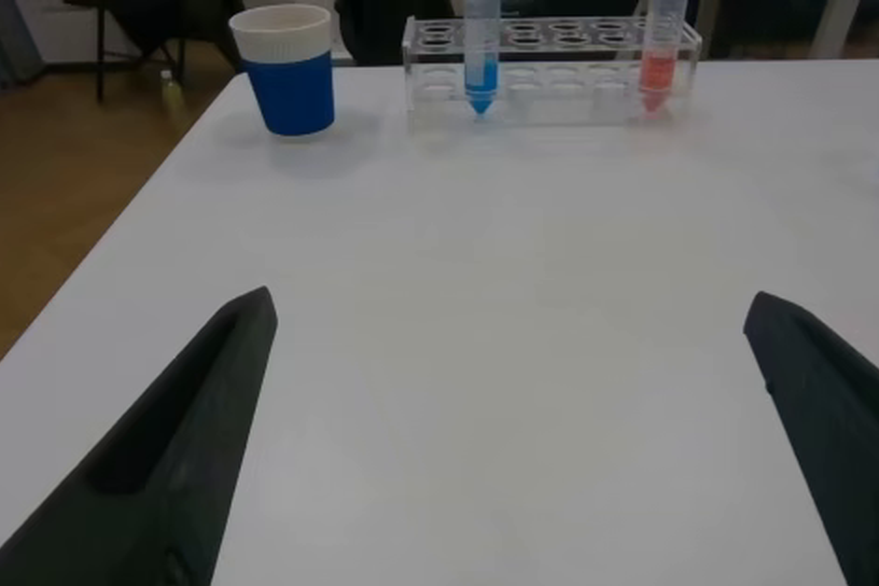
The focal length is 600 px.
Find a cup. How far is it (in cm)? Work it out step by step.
Location: (280, 34)
Endpoints: (246, 71), (330, 69)
Apparent size = sqrt((330 - 246)^2 + (71 - 69)^2) = 84 px
Real size: about 6.4 cm
Distance from the camera = focal length * real size / apparent size = 600 * 6.4 / 84 = 45.7 cm
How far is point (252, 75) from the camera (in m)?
0.47
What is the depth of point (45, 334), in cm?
33.2
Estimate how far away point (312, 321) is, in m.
0.34
